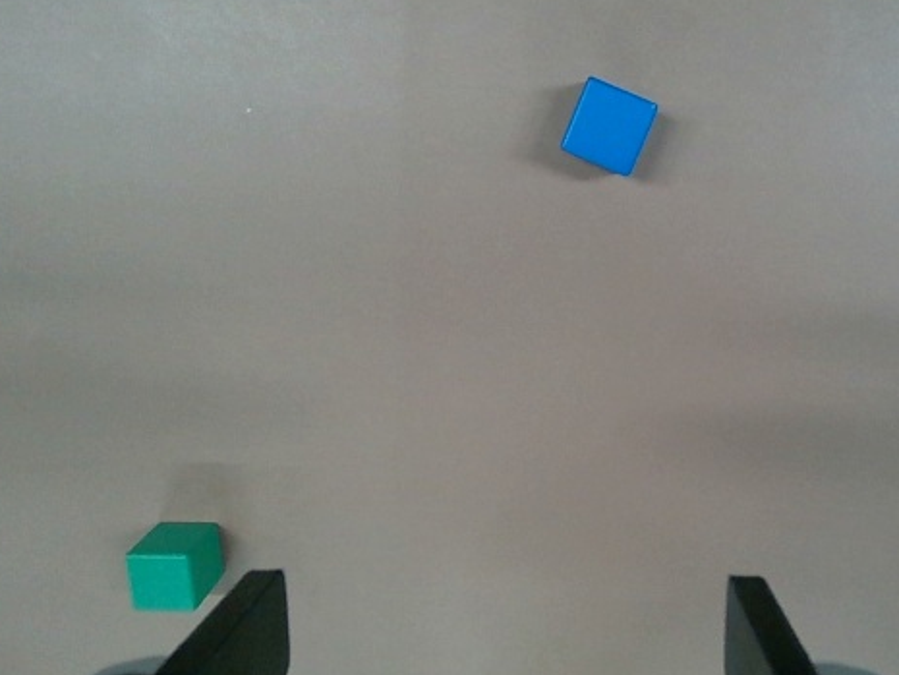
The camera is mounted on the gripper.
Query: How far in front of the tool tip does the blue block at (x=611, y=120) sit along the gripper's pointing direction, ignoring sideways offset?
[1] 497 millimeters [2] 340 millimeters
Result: [2] 340 millimeters
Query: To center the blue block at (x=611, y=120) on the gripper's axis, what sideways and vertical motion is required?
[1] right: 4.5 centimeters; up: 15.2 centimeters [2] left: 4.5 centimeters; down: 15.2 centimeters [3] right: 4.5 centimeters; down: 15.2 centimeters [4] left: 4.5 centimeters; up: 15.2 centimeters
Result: [1] right: 4.5 centimeters; up: 15.2 centimeters
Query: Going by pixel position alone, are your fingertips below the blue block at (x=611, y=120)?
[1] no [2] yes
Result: [2] yes
